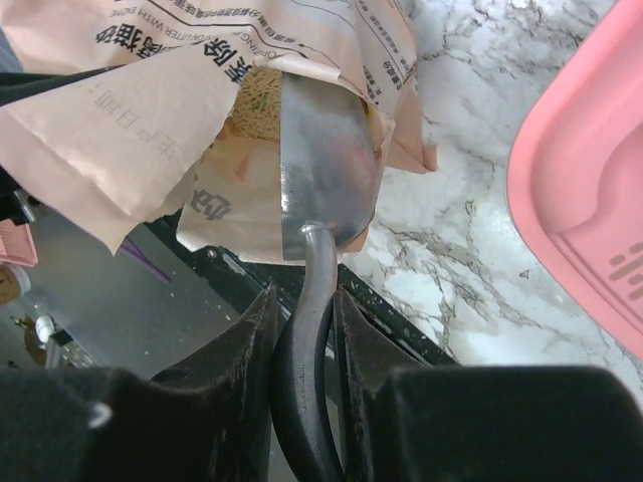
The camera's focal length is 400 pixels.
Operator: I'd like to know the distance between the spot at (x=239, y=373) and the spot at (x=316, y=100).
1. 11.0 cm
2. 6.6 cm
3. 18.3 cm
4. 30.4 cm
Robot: 1
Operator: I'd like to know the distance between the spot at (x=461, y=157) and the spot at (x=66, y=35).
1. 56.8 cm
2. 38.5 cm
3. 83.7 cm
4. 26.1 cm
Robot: 4
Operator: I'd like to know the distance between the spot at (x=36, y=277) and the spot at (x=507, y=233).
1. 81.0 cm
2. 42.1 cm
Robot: 1
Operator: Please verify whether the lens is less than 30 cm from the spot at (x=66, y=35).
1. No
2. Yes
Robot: 2
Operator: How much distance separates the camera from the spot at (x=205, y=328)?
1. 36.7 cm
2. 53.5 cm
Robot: 2
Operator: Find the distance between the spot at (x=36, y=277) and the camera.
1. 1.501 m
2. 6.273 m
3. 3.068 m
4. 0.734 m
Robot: 4
